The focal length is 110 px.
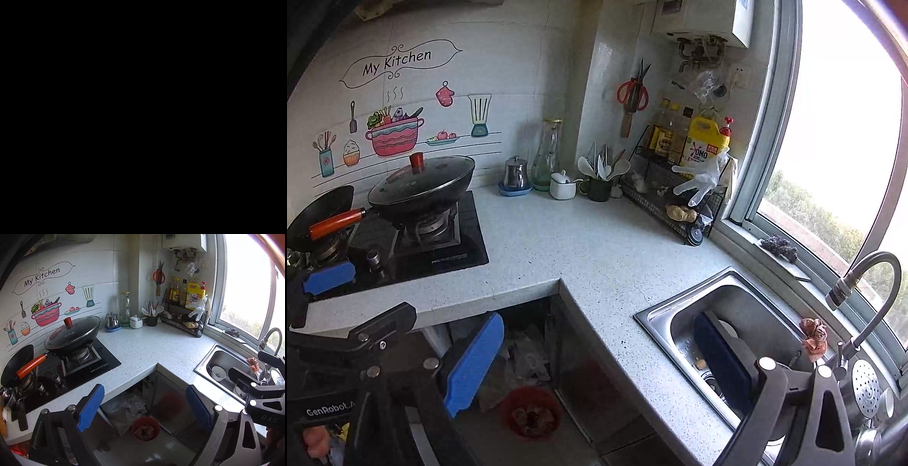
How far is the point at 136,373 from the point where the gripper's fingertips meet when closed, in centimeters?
32.5

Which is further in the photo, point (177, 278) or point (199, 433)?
point (177, 278)

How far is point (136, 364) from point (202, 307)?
1.858 ft

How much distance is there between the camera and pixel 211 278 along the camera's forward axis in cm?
53.2

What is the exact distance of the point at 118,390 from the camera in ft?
1.315

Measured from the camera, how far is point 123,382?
0.407 metres

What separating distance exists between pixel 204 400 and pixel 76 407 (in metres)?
0.112

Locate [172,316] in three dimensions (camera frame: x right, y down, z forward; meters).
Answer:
(0.242, -0.309, 0.848)

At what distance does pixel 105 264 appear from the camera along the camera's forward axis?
54.3cm

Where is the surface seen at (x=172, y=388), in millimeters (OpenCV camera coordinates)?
(139, 167, 504)

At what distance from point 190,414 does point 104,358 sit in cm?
54.0

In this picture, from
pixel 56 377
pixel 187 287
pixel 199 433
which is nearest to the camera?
pixel 56 377

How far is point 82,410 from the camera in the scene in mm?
70

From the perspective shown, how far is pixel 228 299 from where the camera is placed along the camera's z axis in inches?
23.13

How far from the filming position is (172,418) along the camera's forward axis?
2.105 feet

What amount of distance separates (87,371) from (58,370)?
17.6cm

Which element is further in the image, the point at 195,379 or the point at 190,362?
the point at 190,362

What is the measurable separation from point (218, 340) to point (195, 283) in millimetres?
473

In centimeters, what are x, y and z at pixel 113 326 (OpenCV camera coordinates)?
(-21.8, -19.9, 74.3)

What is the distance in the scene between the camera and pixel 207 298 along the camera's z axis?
0.596 meters

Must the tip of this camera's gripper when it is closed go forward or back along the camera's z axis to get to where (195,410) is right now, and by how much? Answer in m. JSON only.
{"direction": "back", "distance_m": 0.046}

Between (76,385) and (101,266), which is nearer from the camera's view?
(76,385)

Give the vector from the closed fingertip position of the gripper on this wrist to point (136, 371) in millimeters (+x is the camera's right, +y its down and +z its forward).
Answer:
(-32, 41, 324)

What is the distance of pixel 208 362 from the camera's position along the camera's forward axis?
0.523 metres

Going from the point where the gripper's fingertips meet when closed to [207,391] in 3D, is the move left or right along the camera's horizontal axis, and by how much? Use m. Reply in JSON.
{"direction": "right", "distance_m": 0.255}

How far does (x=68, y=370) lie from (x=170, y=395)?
0.534 m

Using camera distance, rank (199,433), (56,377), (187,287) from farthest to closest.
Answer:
1. (187,287)
2. (199,433)
3. (56,377)
